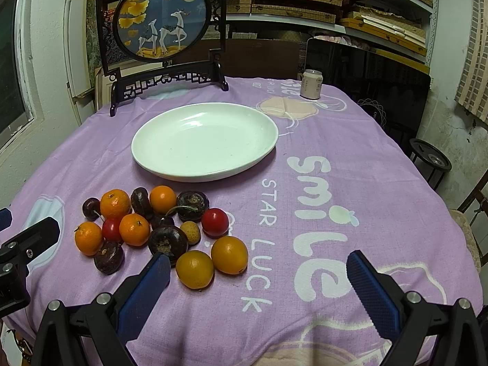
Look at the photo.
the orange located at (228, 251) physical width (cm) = 4
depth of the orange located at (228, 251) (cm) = 19
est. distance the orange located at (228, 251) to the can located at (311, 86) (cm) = 57
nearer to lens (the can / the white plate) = white plate
